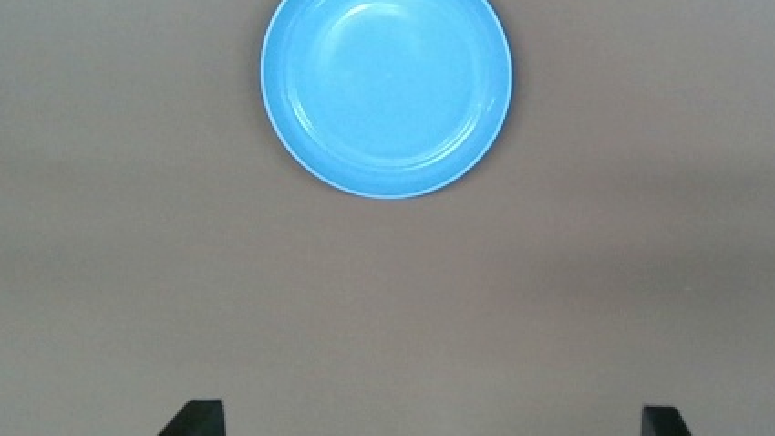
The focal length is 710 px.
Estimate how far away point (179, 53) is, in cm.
56.9
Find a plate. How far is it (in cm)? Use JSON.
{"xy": [385, 50], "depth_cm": 57.4}
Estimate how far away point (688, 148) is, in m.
0.614
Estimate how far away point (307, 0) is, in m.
0.555
